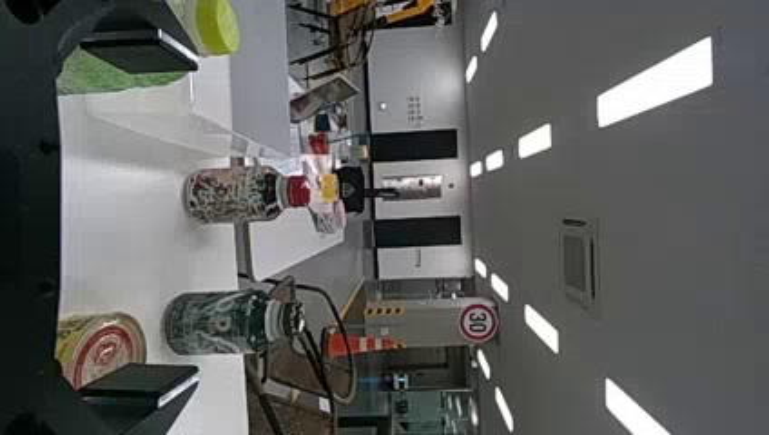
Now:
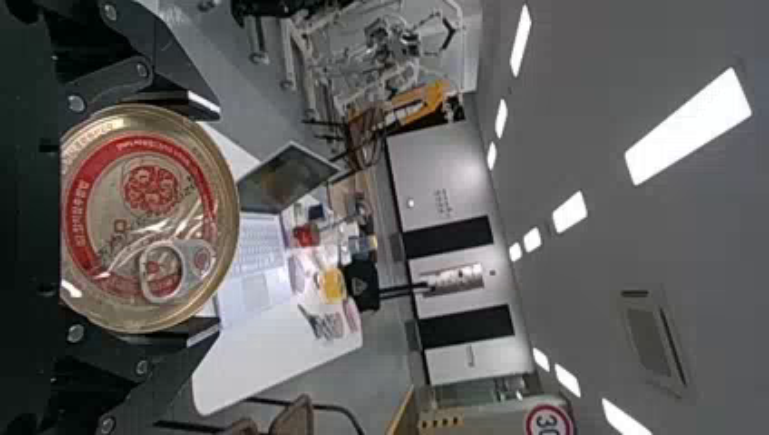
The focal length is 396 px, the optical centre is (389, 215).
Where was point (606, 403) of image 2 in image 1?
[528, 308]
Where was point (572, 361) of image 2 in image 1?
[508, 272]
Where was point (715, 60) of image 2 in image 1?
[700, 24]
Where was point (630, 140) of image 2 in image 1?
[608, 83]
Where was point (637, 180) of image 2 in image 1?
[603, 123]
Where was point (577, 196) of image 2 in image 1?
[546, 127]
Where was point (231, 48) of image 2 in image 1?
out of view
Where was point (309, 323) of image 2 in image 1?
[312, 219]
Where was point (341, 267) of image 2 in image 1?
[335, 171]
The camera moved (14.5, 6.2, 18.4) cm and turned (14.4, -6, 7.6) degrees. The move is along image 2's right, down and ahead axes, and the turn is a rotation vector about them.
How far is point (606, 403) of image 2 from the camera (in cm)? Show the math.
Match in image 1: (528, 308)
Lens distortion: small
Corrected for the turn = (528, 308) rotated by (-14.4, 6, -7.6) degrees = (613, 404)
Shift in x = 613 - 606 = 7 px, too small to triangulate
Estimated depth ≈ 417.8 cm
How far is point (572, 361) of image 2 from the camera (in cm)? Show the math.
Match in image 1: (508, 272)
Lens distortion: small
Corrected for the turn = (508, 272) rotated by (-14.4, 6, -7.6) degrees = (579, 363)
Shift in x = 579 - 572 = 7 px, too small to triangulate
Estimated depth ≈ 510.4 cm
